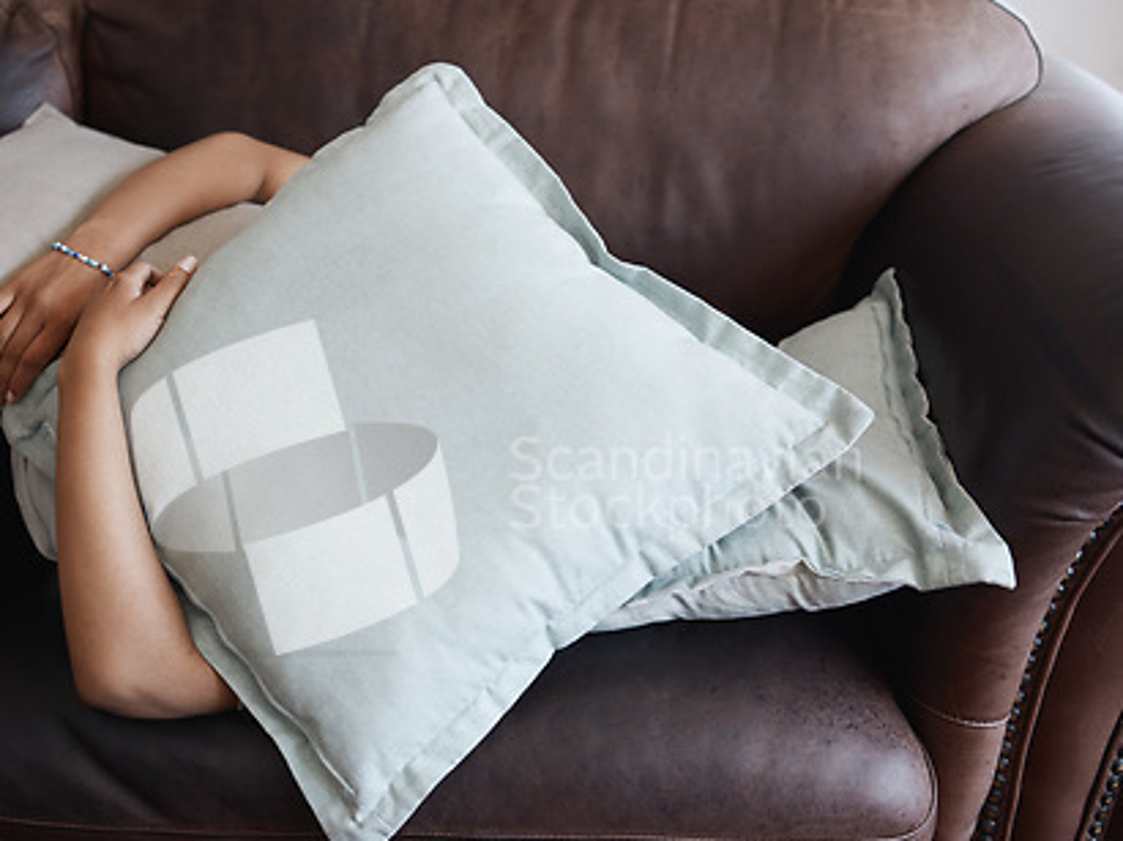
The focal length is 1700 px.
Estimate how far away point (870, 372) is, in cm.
133.3
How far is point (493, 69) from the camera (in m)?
1.54
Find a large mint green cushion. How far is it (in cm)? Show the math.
Location: (433, 443)
Edges: (211, 746), (613, 263)
Size in the image = √((613 - 211)² + (746 - 263)²) = 628 px
True size ≈ 45.0 cm
Distance from the camera = focal length · true size / size in the image = 1700 · 45.0 / 628 = 121.8 cm
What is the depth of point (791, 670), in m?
1.27
